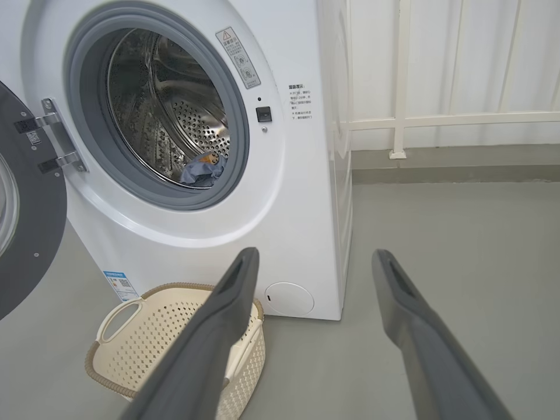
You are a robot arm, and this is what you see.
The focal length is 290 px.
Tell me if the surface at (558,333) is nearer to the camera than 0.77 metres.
yes
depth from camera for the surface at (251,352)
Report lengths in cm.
Relative to the camera, the surface at (251,352) sits at a depth of 46.6 centimetres.
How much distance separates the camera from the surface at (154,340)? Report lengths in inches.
In camera coordinates, the surface at (154,340) has a depth of 24.2 inches.
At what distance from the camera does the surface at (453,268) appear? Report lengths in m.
Along the camera's viewing axis, the surface at (453,268) is 0.685 metres out.
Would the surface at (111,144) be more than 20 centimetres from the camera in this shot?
yes
